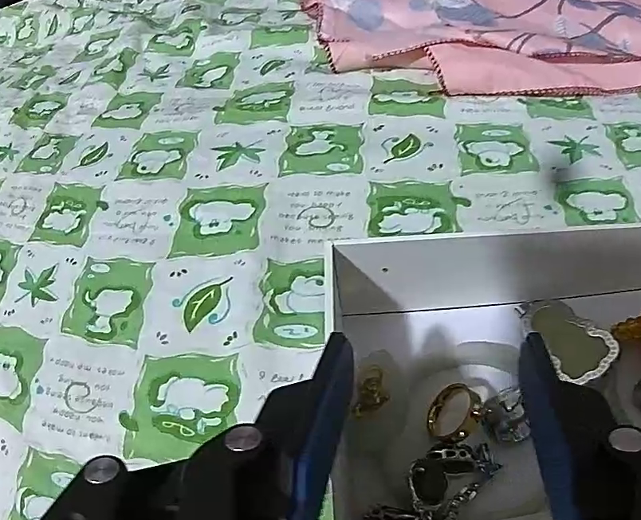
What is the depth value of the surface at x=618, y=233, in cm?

15.4cm

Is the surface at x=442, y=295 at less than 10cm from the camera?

no

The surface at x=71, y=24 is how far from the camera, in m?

0.416m

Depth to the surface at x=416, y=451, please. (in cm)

15.7cm

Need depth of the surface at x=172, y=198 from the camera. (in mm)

247mm

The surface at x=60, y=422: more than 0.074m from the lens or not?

yes

